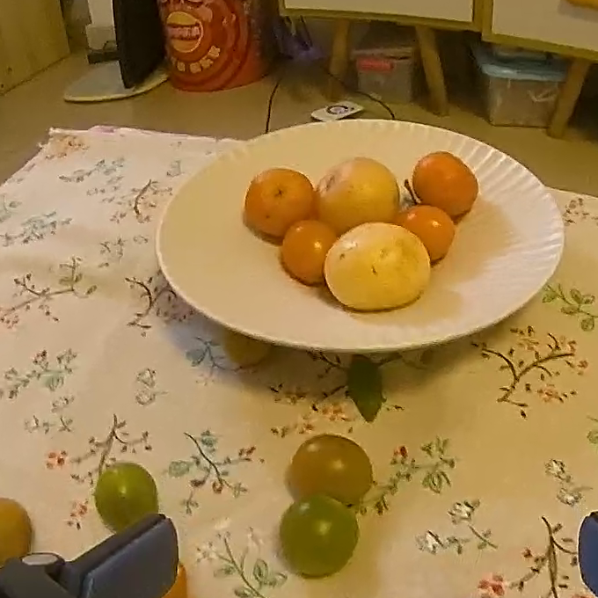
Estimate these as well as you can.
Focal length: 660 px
Measuring sideways from the orange tomato at (444,181), which edge of the frame, right or left, could a ruler reach in the shortest distance? -> Right.
Does the left half of the photo contain less or more of the orange tomato at (444,181) than the right half? -> Less.
A scan reads the image's pixels row by row starting from the top. Which does it reach first, the pale yellow fruit at (375,264) or the green leaf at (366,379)? -> The pale yellow fruit.
